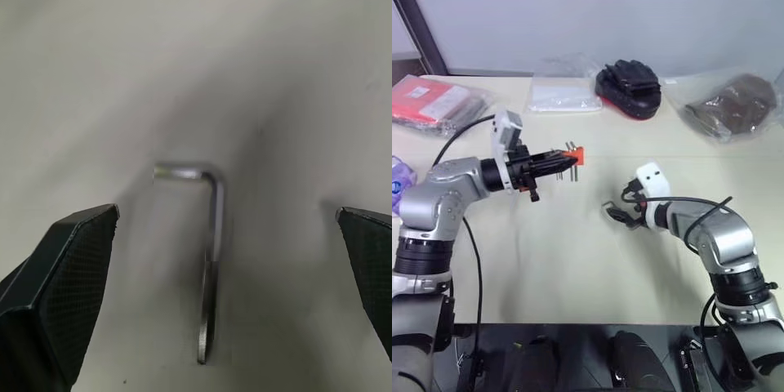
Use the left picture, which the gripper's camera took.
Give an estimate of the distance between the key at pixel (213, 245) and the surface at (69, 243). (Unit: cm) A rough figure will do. Around 6 cm
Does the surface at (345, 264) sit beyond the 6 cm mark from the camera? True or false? True
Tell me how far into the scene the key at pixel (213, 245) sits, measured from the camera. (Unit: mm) Around 113 mm
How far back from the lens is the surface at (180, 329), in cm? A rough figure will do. Around 10 cm
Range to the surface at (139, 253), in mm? Around 116 mm
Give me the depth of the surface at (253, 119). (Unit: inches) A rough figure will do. Around 5 in
